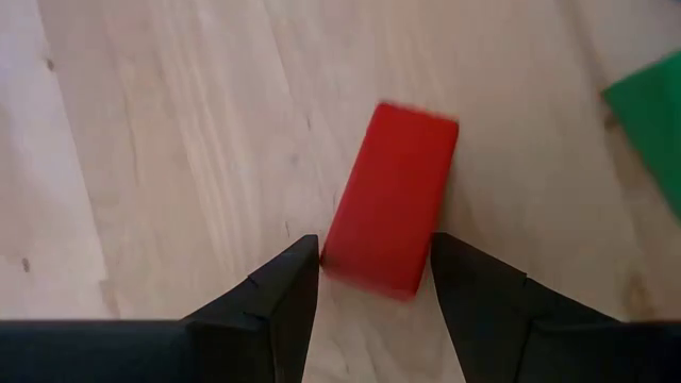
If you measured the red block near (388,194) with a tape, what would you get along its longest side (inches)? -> Around 2.3 inches, longest side.
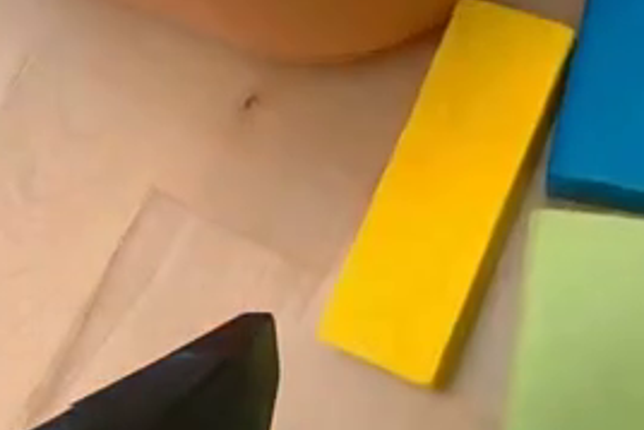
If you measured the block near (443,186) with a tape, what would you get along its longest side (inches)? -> Around 3.0 inches, longest side.
